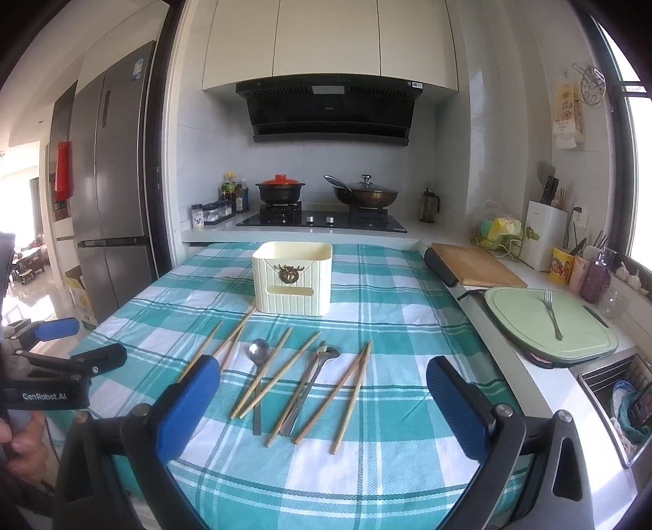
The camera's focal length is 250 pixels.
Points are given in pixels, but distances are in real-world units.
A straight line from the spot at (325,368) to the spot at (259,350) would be 111 millimeters long.
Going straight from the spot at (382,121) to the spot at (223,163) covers 939 millimeters.
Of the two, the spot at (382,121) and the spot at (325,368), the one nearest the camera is the spot at (325,368).
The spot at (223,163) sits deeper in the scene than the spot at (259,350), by 906 millimeters.
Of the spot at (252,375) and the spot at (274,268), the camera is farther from the spot at (274,268).
